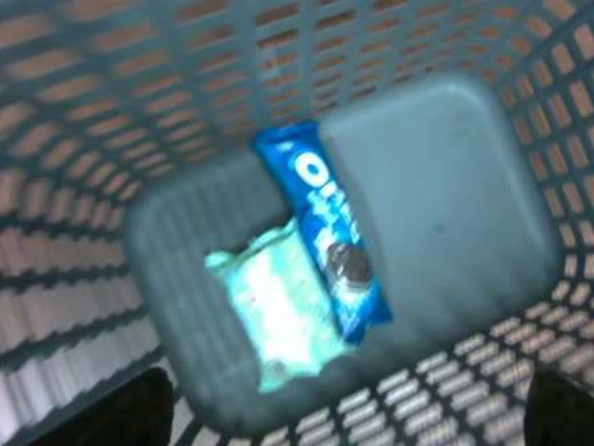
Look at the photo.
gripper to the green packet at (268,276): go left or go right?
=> Left, that's it.
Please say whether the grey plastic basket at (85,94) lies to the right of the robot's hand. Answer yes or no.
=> No
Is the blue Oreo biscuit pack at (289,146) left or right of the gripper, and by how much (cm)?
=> That's 4.5 cm left.
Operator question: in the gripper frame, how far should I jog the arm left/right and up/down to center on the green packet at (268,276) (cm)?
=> It's 6.2 cm left and 10.9 cm down in the gripper's frame.
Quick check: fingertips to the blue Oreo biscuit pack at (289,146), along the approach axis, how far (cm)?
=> 28.7 cm more.
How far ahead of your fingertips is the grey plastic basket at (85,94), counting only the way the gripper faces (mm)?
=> Approx. 153 mm.
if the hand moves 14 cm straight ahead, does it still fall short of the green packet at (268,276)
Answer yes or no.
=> Yes
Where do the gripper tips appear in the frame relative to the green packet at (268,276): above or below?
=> The gripper tips appear below the green packet at (268,276) in the frame.
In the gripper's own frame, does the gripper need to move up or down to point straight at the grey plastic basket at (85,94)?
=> Move the gripper up.
